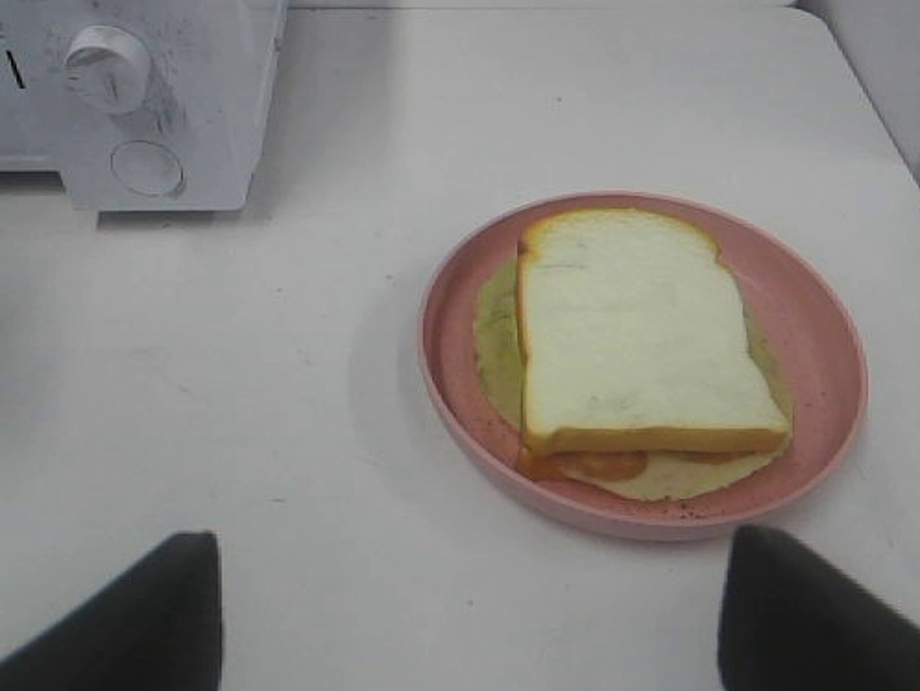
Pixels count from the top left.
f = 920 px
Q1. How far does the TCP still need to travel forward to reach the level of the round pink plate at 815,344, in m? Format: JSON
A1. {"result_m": 0.322}

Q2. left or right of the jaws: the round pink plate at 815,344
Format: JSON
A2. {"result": "right"}

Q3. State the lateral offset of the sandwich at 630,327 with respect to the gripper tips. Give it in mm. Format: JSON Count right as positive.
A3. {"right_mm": 77}

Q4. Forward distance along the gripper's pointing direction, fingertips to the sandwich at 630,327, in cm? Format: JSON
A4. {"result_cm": 28.6}

